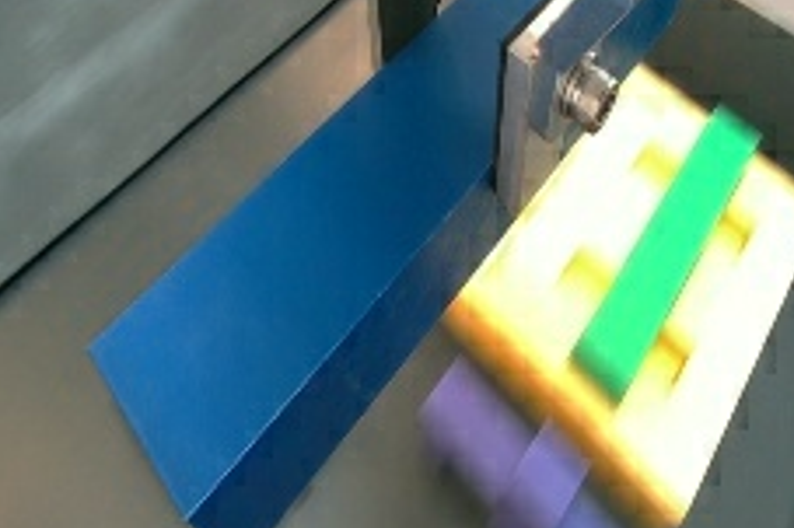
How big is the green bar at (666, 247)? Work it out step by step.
Actual size: about 20.3 cm
Edges: (594, 380), (737, 119)
Size in pixels = sqrt((737 - 594)^2 + (380 - 119)^2) = 298 px
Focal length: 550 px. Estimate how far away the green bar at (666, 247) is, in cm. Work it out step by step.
Distance = focal length * actual size / size in pixels = 550 * 20.3 / 298 = 37.5 cm
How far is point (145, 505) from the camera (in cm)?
37.6
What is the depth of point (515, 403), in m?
0.41
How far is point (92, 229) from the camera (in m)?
0.46
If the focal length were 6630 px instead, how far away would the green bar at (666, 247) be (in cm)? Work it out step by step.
Distance = focal length * actual size / size in pixels = 6630 * 20.3 / 298 = 451.6 cm
